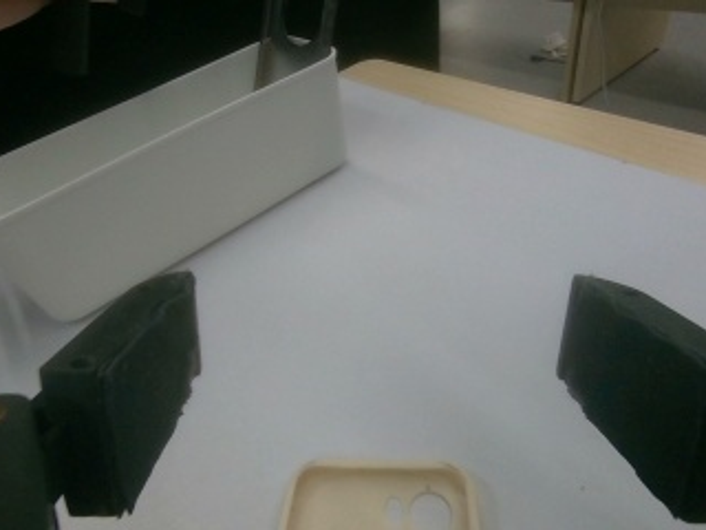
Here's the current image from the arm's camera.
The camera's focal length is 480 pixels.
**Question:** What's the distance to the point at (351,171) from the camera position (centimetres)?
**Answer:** around 41.1 centimetres

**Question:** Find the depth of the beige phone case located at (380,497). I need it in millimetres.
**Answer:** around 212 millimetres

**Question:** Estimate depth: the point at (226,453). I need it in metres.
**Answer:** around 0.240 metres

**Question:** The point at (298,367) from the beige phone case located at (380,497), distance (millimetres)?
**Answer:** around 86 millimetres

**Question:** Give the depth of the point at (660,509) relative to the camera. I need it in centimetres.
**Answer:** around 19.3 centimetres

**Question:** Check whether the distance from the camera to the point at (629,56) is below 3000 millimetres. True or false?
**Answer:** true

